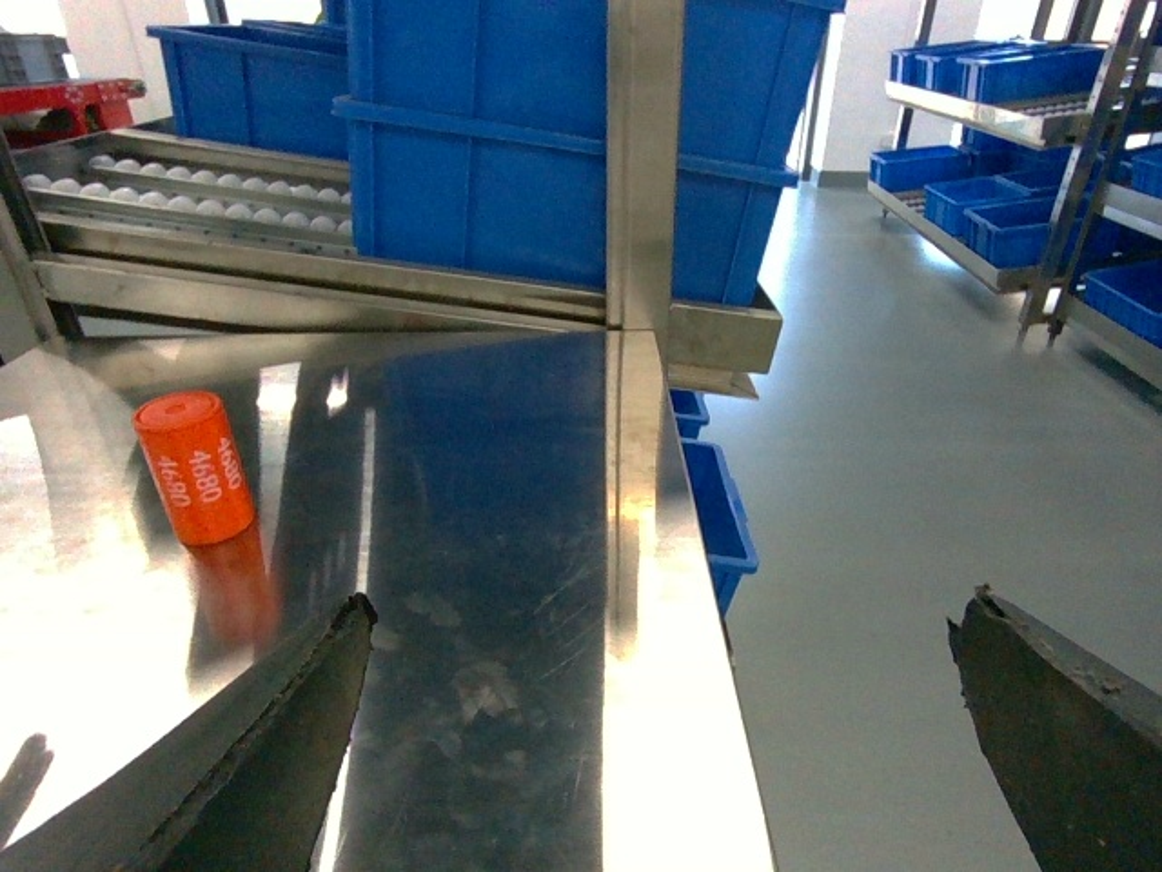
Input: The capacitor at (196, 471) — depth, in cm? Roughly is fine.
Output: It's about 42 cm away.
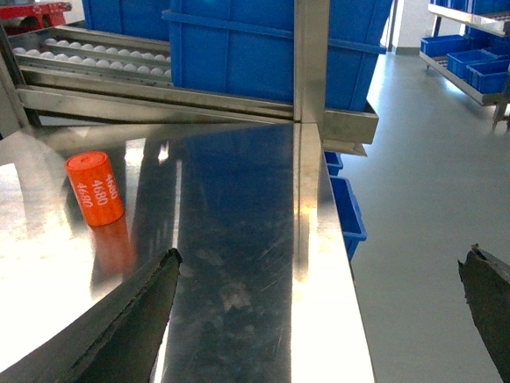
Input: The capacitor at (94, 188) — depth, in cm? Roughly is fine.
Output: It's about 42 cm away.
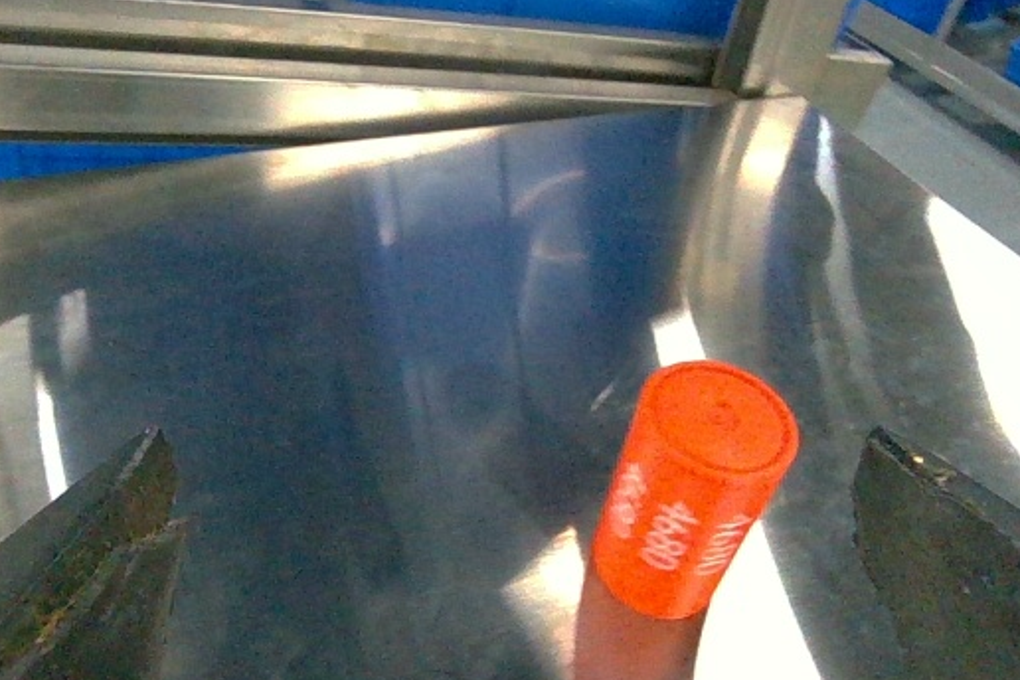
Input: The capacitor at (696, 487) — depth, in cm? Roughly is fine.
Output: It's about 23 cm away.
